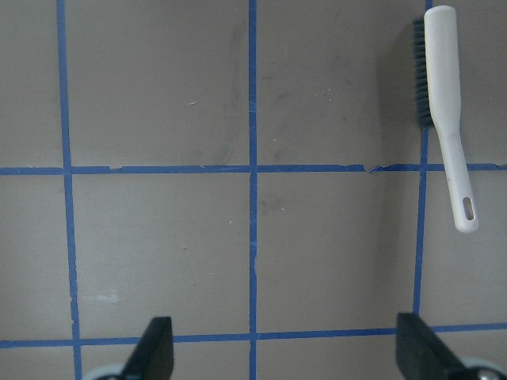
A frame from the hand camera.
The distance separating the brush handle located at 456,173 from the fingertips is 37.6 centimetres.
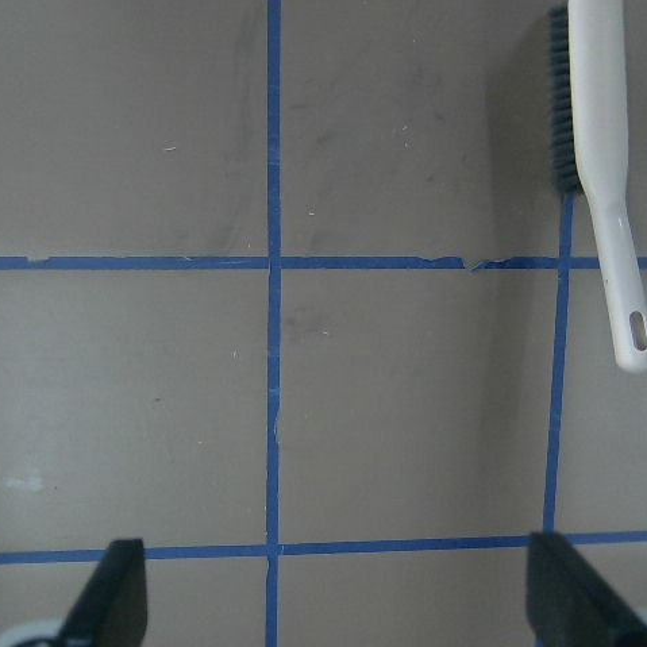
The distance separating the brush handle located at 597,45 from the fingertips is 42.7 centimetres.
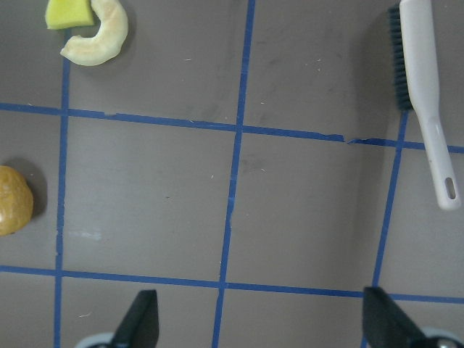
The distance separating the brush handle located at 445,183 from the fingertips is 37.2 centimetres.
